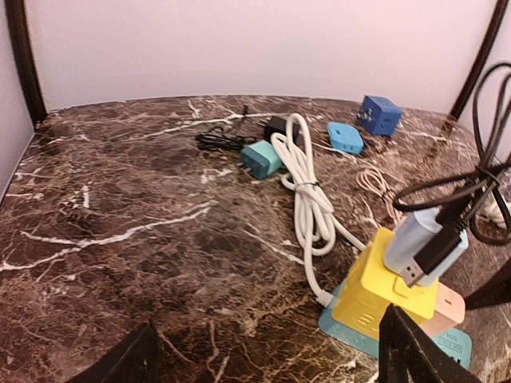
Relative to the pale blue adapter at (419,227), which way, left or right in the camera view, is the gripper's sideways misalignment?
left
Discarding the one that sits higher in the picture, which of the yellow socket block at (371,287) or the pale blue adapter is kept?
the yellow socket block
